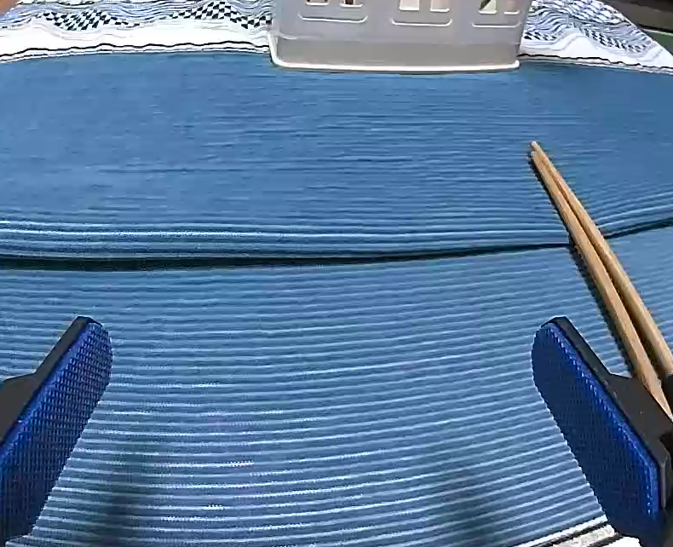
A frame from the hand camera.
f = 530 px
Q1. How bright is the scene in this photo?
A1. Bright and well lit

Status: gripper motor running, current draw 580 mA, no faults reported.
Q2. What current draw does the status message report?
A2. The status message reports a current draw of 580 mA.

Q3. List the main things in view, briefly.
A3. Chopsticks, striped blue cloth, plastic basket, gripper fingers, patterned fabric

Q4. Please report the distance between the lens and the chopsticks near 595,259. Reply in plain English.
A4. The camera is 0.24 m from the chopsticks near 595,259.

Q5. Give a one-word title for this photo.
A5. Tabletop

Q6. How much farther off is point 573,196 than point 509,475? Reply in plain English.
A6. Around 0.09 m deeper.

